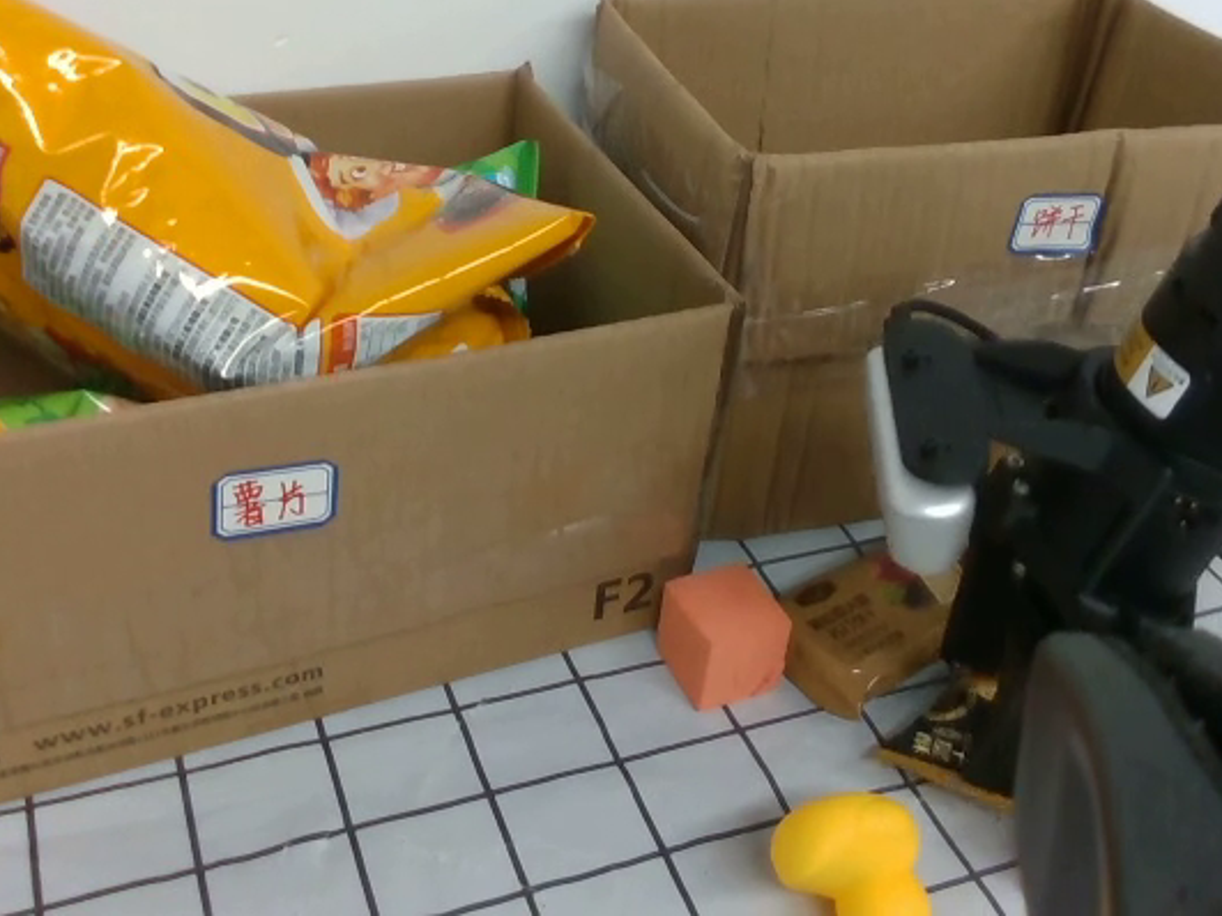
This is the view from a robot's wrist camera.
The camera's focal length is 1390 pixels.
Turned upside down by a half turn, would the image show the yellow duck in its left half? -> yes
To remove the yellow duck from the shot by discarding one half, right or left, which half goes? -> right
